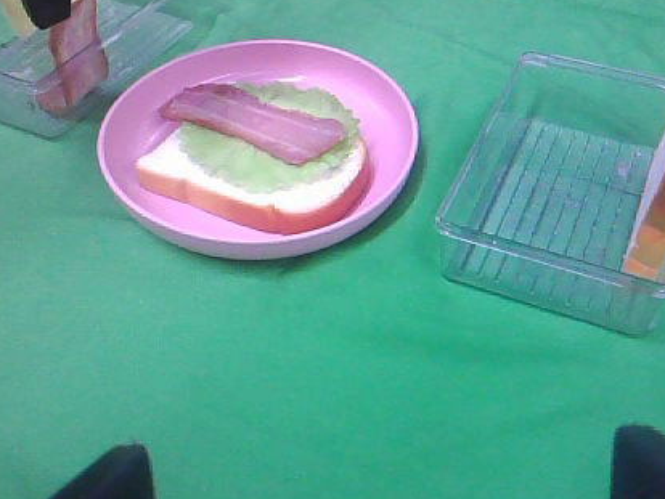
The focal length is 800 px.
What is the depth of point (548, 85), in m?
0.574
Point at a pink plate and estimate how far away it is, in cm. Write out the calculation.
Position in the image: (134, 127)
Edge pixels: (98, 150), (416, 150)
Size in pixels = 416 - 98 = 318 px
True size ≈ 20.2 cm
Depth = focal length × true size / size in pixels = 800 × 20.2 / 318 = 50.8 cm
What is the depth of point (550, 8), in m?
0.679
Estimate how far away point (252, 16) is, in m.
0.669
